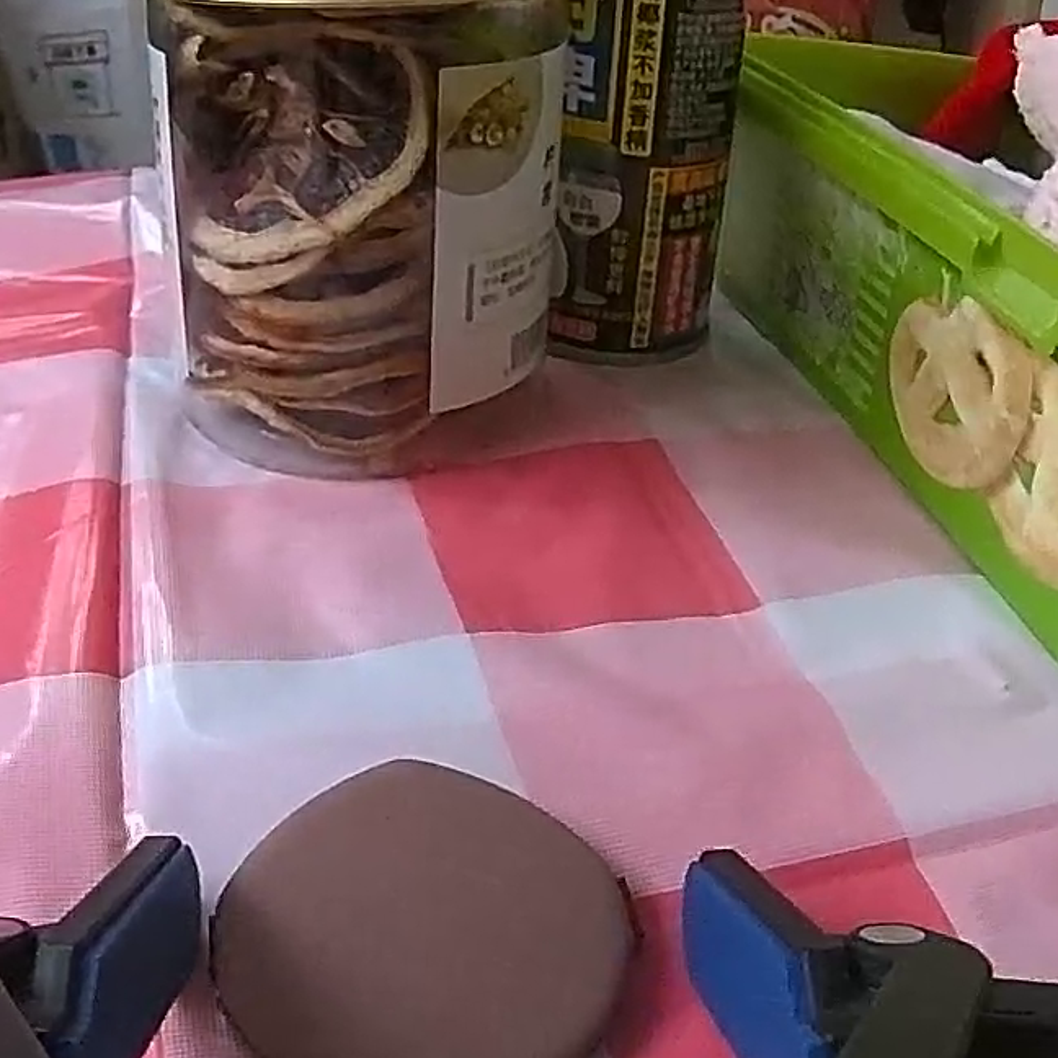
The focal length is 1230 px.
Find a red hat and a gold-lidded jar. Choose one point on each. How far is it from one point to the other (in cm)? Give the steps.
Red hat: pixel (965, 123), depth: about 29.9 cm
Gold-lidded jar: pixel (358, 57), depth: about 19.5 cm
Offset across the image: about 16.3 cm
Depth offset = 29.9 - 19.5 = 10.4 cm
Total distance = sqrt(offset across the image^2 + depth offset^2) = sqrt(16.3^2 + 10.4^2) = 19.3 cm
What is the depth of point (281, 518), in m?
0.230
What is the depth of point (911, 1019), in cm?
8.6
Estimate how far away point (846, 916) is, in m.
0.162
